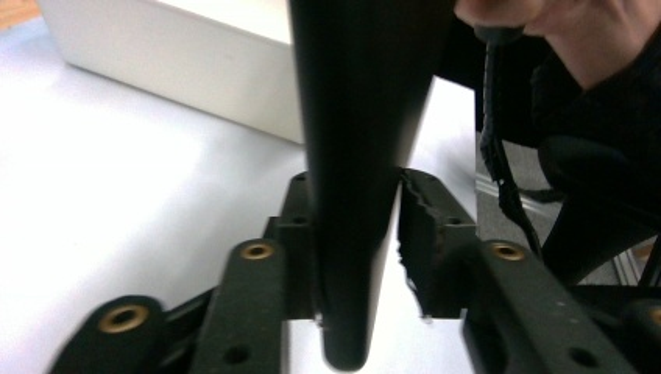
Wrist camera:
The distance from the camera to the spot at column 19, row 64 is thirty-one centimetres.
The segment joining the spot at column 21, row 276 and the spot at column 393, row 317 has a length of twenty-two centimetres.
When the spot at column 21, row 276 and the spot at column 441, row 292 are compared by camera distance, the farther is the spot at column 21, row 276.
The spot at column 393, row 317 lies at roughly twenty-two centimetres from the camera.
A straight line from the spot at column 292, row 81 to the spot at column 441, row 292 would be twenty-two centimetres long.
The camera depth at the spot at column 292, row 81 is twenty-six centimetres.
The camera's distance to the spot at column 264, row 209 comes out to twenty-six centimetres.
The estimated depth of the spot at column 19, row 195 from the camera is twenty-two centimetres.
